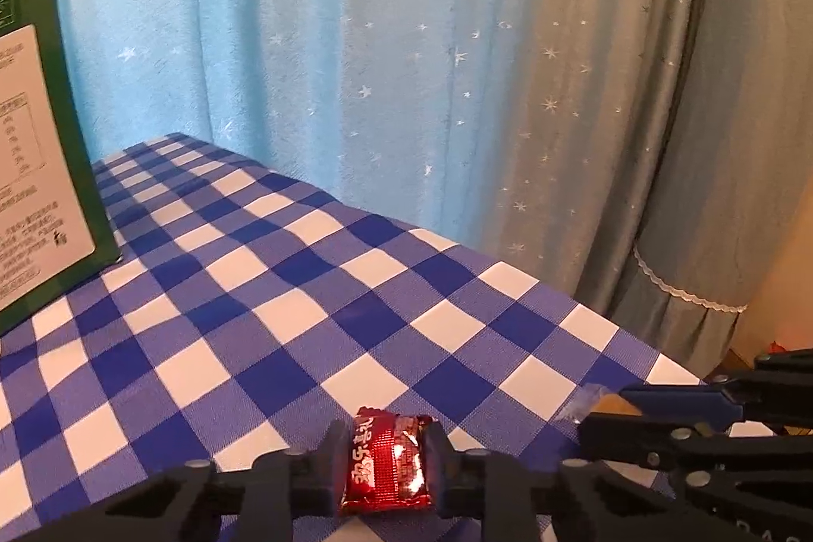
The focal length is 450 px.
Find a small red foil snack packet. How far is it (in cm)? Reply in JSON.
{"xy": [387, 466], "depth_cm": 14.2}
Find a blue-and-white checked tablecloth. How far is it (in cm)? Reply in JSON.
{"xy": [258, 319], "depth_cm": 21.4}
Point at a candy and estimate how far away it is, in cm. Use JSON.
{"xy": [608, 404], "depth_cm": 16.0}
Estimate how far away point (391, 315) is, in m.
0.222
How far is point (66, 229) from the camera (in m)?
0.212
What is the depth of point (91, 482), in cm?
14.5
